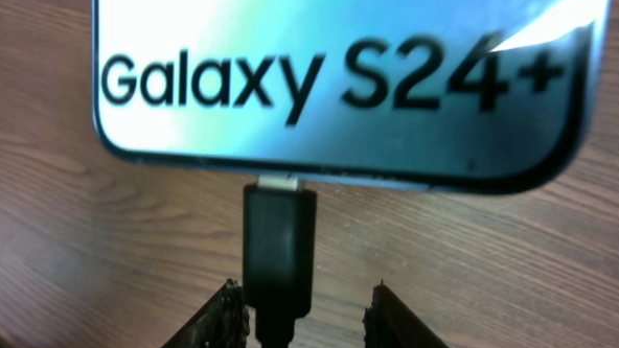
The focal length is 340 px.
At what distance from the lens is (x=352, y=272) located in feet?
0.900

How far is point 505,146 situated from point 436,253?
248mm

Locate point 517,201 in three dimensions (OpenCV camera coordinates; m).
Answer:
(0.157, 0.021, 0.253)

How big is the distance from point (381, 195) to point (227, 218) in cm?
13.9

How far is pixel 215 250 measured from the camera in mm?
307

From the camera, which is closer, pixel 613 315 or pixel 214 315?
pixel 214 315

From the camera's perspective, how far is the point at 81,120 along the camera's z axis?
0.372 m

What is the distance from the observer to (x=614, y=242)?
9.20 inches

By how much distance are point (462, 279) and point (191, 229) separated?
9.29 inches

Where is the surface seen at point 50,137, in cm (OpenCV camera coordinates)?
(-28.8, -4.1, 37.9)

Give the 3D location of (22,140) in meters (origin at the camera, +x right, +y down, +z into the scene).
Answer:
(-0.328, -0.038, 0.389)

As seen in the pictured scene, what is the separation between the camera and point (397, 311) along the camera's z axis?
0.075 meters

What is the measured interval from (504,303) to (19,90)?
547 mm

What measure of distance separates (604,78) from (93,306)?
0.485 metres

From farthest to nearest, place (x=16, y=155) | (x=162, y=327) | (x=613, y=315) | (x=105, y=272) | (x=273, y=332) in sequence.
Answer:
(x=16, y=155) > (x=105, y=272) > (x=162, y=327) > (x=613, y=315) > (x=273, y=332)

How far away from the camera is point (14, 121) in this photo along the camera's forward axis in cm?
39.7

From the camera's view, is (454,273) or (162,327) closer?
(454,273)

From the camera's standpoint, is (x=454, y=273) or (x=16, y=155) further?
(x=16, y=155)

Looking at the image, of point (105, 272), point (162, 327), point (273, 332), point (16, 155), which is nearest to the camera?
point (273, 332)

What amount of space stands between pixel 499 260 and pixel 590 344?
7.7 cm

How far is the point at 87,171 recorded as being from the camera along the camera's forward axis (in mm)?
359

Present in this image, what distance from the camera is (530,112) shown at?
34 millimetres

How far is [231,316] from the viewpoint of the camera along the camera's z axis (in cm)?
7.5
